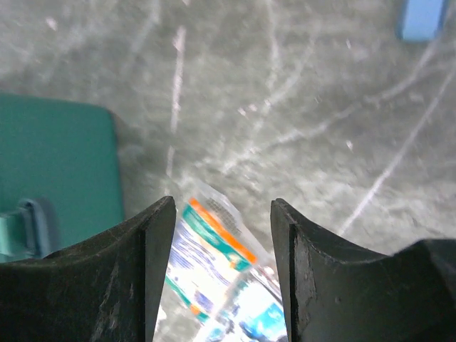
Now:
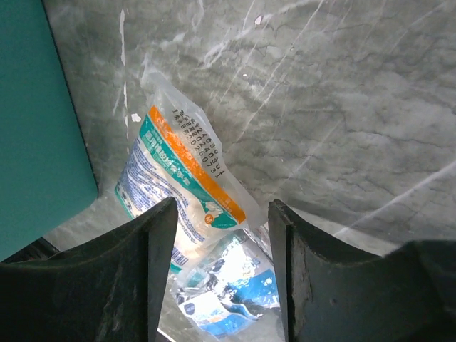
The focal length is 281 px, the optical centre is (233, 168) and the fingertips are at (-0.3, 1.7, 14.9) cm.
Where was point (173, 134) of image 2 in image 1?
[205, 212]
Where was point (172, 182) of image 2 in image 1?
[203, 244]
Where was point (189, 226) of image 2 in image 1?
[217, 275]
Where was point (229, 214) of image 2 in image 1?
[245, 258]
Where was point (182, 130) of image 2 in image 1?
[211, 208]
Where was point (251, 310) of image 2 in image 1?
out of view
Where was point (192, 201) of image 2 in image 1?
[218, 255]
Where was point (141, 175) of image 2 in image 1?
[183, 243]
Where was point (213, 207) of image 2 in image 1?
[234, 256]
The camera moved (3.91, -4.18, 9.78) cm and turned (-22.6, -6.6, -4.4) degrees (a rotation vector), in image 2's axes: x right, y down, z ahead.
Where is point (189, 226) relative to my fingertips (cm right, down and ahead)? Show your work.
Match in image 1: (217, 275)
Lens distortion: small
Corrected for the turn = (217, 275) rotated by (22.6, 6.6, 4.4) degrees = (246, 159)
Parallax in y = 159 - 226 = -67 px
Pixels from centre = 159 - 168 = -9 px
Depth = (focal length * move down - pixels from centre * move ahead) / parallax = (281 * (-4.18) - (-9) * 9.78) / (-67) = (-1174.58 - (-88.02)) / (-67) = -1086.56 / (-67) = 16.2 cm
Right of the camera = (x - centre x) * depth / focal length = (189 - 233) * 16.2 / 281 = -2.5 cm
Down from the camera = (y - centre y) * depth / focal length = (226 - 168) * 16.2 / 281 = 3.3 cm
Offset = (right, down, depth) - fingertips = (-2.5, 3.3, 16.2) - (-0.3, 1.7, 14.9) = (-2.2, 1.6, 1.3) cm
Between the fingers? no
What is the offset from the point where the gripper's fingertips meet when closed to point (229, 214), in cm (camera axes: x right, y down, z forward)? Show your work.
Match in image 1: (245, 258)
Lens distortion: small
Corrected for the turn = (245, 258) rotated by (22.6, 6.6, 4.4) degrees = (274, 146)
Parallax in y = 146 - 214 = -68 px
Pixels from centre = 146 - 168 = -22 px
Depth = (focal length * move down - pixels from centre * move ahead) / parallax = (281 * (-4.18) - (-22) * 9.78) / (-68) = (-1174.58 - (-215.16)) / (-68) = -959.42 / (-68) = 14.1 cm
Right of the camera = (x - centre x) * depth / focal length = (229 - 233) * 14.1 / 281 = -0.2 cm
Down from the camera = (y - centre y) * depth / focal length = (214 - 168) * 14.1 / 281 = 2.3 cm
Offset = (right, down, depth) - fingertips = (-0.2, 2.3, 14.1) - (-0.3, 1.7, 14.9) = (0.1, 0.6, -0.8) cm
Between the fingers? yes
